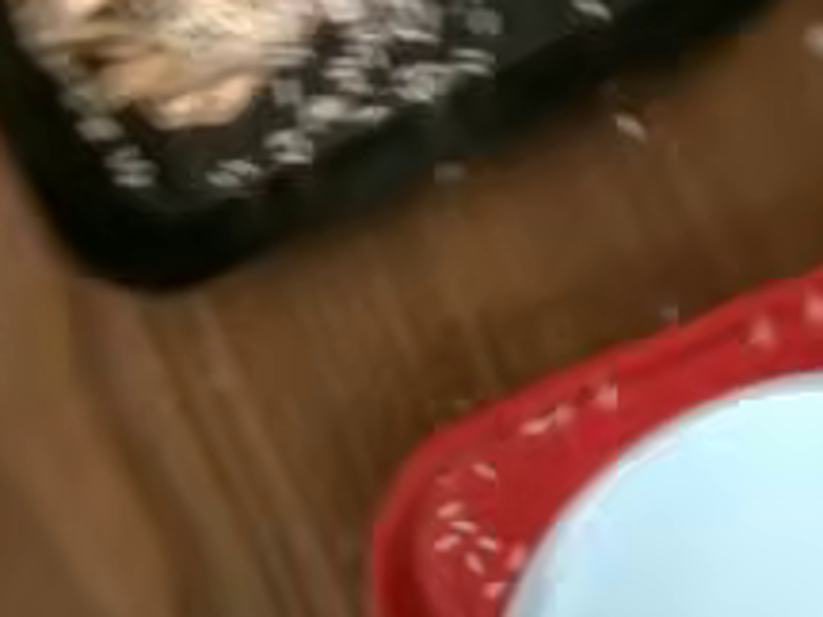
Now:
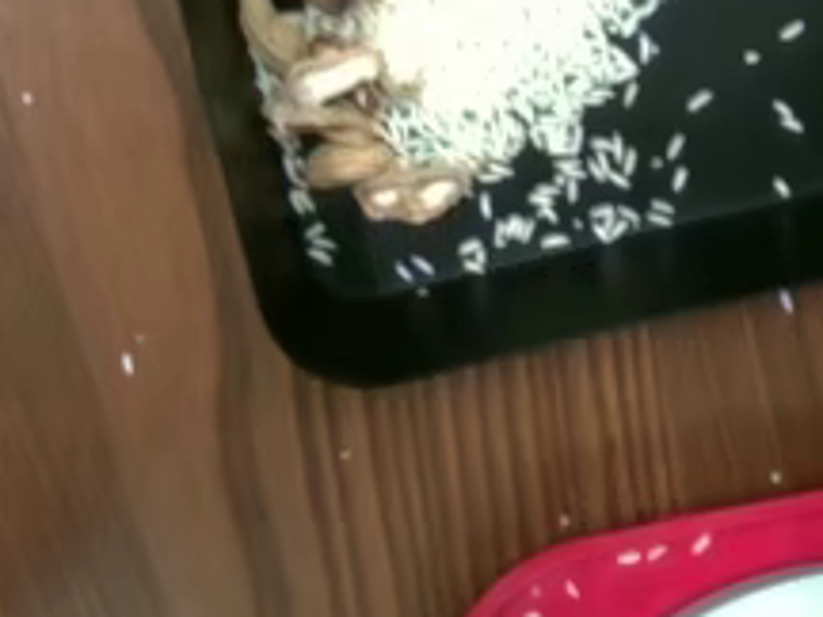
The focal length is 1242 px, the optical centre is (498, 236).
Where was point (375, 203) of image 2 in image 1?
[169, 113]
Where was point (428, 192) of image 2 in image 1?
[224, 90]
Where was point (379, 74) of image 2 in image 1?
out of view
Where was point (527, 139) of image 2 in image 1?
[313, 13]
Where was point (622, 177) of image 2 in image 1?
[428, 32]
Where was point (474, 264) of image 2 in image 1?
[292, 154]
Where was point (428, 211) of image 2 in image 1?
[230, 109]
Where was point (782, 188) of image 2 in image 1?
[597, 9]
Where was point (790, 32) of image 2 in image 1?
out of view
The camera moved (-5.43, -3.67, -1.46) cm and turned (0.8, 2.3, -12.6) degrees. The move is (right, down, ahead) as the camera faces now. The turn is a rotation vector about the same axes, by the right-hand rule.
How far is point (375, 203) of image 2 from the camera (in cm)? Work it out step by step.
In image 1: (169, 113)
Lens distortion: small
Without the rotation = (169, 113) rotated by (-0.8, -2.3, 12.6) degrees = (149, 54)
Shift in x = 149 − 375 = -226 px
Pixels from centre = 149 − 498 = -349 px
Depth = (focal length × move right − pixels from centre × move ahead) ÷ shift = (1242 × (-5.43) − (-349) × (-1.46)) ÷ (-226) = (-6744.06 − 509.54) ÷ (-226) = -7253.6 ÷ (-226) = 32.1 cm
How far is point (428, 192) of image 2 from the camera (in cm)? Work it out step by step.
In image 1: (224, 90)
Lens distortion: small
Without the rotation = (224, 90) rotated by (-0.8, -2.3, 12.6) degrees = (209, 44)
Shift in x = 209 − 428 = -219 px
Pixels from centre = 209 − 498 = -289 px
Depth = (focal length × move right − pixels from centre × move ahead) ÷ shift = (1242 × (-5.43) − (-289) × (-1.46)) ÷ (-219) = (-6744.06 − 421.94) ÷ (-219) = -7166 ÷ (-219) = 32.7 cm
